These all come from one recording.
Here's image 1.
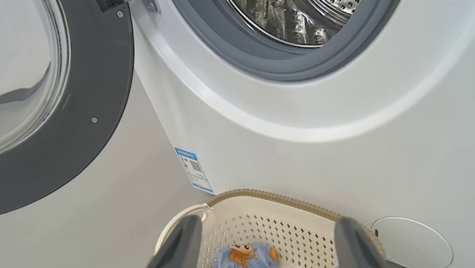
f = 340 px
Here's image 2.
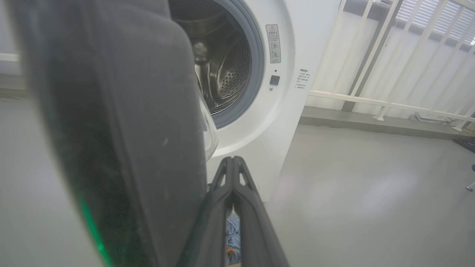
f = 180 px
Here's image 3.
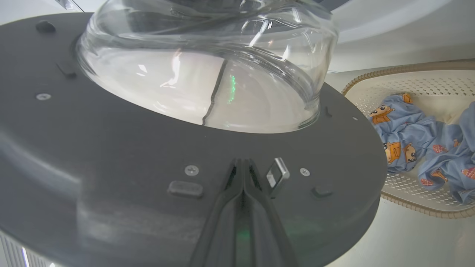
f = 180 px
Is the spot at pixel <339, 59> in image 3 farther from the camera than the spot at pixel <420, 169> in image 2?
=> no
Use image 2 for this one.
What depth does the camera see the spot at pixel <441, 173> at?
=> 1049 mm
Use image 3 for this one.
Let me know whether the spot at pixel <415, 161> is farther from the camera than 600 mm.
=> no
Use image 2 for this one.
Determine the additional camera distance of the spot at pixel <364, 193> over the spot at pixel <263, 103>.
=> 328 mm
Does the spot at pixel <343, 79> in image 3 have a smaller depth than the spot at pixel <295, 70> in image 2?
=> no
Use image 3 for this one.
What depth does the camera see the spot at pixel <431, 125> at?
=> 334 mm
